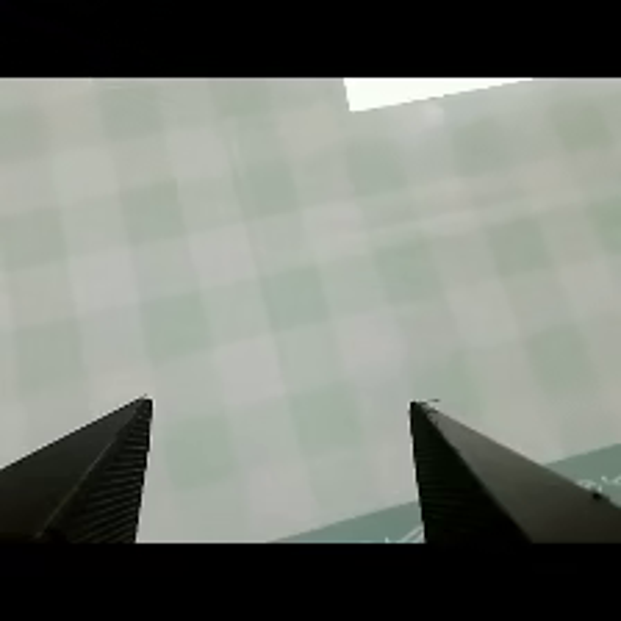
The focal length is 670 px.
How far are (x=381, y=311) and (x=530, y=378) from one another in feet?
0.33

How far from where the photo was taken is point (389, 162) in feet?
1.49

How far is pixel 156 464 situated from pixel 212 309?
100 millimetres

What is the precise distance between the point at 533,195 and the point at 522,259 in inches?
1.91

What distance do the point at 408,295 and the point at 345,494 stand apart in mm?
131

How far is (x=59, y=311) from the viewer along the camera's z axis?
0.41m

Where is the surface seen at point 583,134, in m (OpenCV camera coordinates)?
(0.206, -0.131, 0.466)

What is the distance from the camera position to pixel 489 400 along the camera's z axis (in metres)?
0.41

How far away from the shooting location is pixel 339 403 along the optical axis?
40.2cm

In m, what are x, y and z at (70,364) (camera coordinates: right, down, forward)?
(-0.132, 0.026, 0.401)

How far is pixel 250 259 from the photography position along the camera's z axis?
1.402 feet

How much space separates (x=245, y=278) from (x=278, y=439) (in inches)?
4.08

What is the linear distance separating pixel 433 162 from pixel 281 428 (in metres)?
0.21

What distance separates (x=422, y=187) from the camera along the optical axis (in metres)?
0.45

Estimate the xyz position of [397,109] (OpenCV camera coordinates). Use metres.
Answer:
(0.075, -0.147, 0.463)

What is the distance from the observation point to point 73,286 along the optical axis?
41.6 centimetres

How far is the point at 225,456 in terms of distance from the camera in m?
0.39

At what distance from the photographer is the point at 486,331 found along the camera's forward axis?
421 mm
